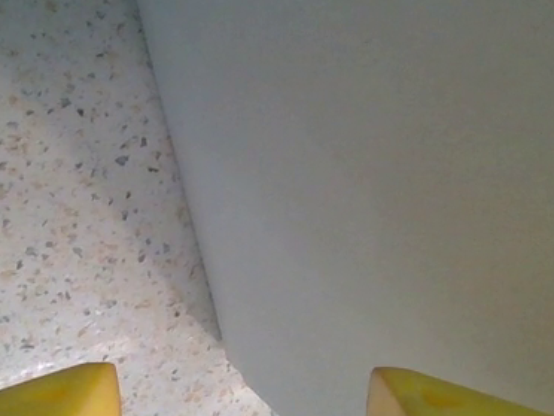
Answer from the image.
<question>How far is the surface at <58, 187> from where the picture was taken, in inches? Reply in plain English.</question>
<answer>The surface at <58, 187> sits 6.9 inches from the camera.</answer>
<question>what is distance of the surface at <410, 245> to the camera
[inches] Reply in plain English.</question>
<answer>From the lens, the surface at <410, 245> is about 4.1 inches away.</answer>
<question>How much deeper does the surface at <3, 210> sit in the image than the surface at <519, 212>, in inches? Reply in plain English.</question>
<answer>Subtracting the depth of the surface at <519, 212> from that of the surface at <3, 210> gives 3.3 inches.</answer>
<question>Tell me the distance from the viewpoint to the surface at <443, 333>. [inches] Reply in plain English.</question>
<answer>The depth of the surface at <443, 333> is 4.2 inches.</answer>
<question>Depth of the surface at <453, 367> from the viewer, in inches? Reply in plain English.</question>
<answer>From the viewpoint of this photo, the surface at <453, 367> is 4.3 inches away.</answer>
